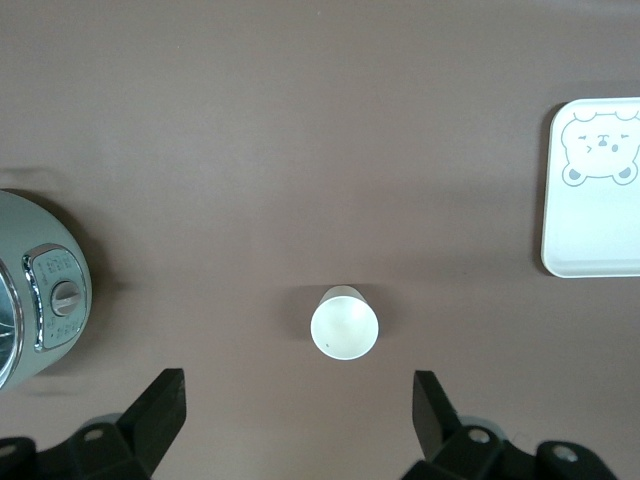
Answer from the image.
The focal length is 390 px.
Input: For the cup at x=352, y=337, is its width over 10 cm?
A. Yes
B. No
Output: B.
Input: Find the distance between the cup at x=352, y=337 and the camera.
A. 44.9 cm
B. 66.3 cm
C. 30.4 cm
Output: A.
